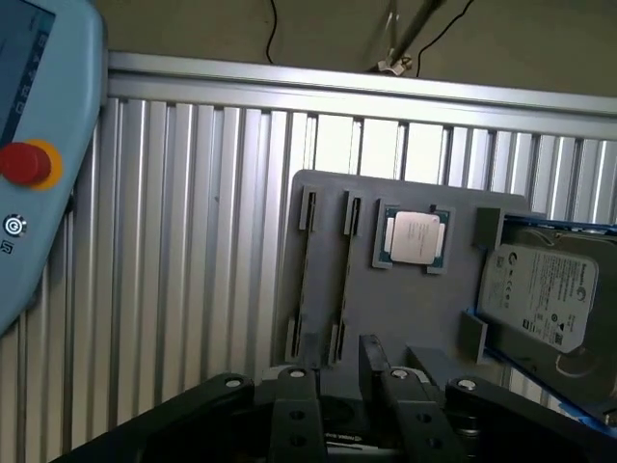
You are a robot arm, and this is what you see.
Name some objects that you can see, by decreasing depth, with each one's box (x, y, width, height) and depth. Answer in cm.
gray plastic tray: [275, 171, 254, 209], 32.9 cm
hard disk drive: [478, 219, 139, 206], 24.4 cm

